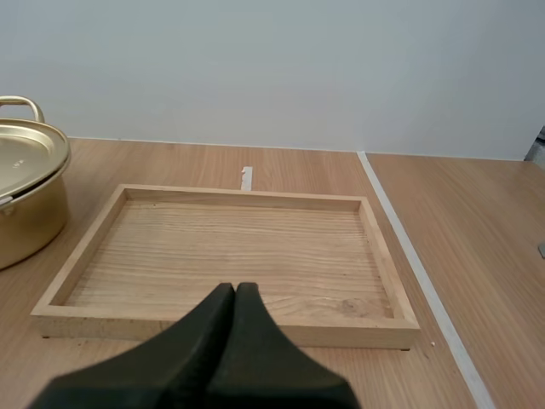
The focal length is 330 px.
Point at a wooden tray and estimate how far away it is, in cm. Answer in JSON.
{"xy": [162, 244], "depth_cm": 29.6}
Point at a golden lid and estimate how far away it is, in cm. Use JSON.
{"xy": [35, 149], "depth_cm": 29.9}
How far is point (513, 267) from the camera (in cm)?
31.6
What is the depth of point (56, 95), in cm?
43.5
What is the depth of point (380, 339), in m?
0.23
